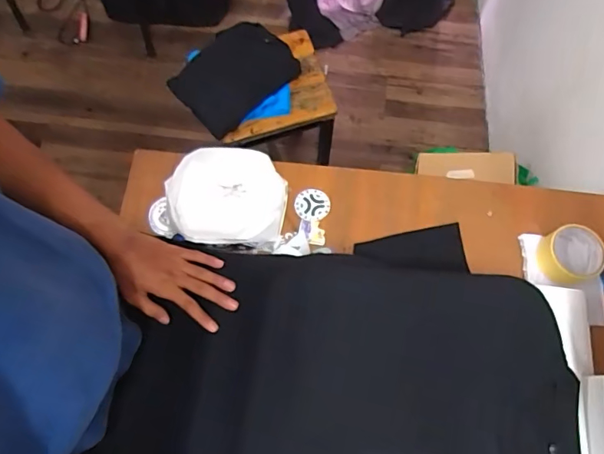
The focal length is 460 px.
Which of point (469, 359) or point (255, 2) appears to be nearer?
point (469, 359)

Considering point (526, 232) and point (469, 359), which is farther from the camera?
point (526, 232)

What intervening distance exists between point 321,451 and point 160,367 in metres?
0.263

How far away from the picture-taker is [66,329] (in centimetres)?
45.2

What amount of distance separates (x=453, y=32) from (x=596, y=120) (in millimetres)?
727

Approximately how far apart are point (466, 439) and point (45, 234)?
0.539 meters

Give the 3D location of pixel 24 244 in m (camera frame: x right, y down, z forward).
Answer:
(-0.237, 0.015, 0.402)

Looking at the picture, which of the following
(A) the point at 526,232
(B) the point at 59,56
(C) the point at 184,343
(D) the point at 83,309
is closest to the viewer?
(D) the point at 83,309

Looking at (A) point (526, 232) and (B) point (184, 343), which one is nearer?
(B) point (184, 343)

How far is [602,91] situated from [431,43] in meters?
0.722

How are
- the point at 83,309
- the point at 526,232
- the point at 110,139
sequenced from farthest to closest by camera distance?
the point at 110,139 → the point at 526,232 → the point at 83,309

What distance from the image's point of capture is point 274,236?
75.6 cm

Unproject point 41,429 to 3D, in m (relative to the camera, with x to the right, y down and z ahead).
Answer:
(-0.240, 0.186, 0.435)

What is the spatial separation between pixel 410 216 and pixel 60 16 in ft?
6.073

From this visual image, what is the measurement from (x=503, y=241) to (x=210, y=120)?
729mm

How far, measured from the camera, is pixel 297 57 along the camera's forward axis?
120.1 centimetres

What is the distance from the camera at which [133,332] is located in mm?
659

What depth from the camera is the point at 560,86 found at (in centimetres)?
156.9

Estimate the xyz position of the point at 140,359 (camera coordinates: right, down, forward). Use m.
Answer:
(-0.239, 0.196, 0.693)

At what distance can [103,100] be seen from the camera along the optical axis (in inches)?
71.43

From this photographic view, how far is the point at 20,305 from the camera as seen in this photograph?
386 millimetres

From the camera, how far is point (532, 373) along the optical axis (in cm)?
59.3

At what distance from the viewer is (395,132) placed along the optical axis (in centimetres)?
175.4
